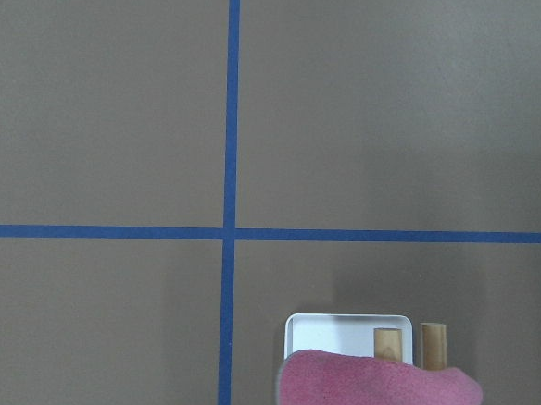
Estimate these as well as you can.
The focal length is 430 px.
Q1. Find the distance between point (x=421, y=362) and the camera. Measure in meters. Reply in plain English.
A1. I'd say 0.361 m.

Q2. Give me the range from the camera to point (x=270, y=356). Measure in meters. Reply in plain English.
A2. Its depth is about 0.350 m.

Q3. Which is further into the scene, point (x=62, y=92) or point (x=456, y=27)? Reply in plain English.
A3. My answer is point (x=456, y=27).

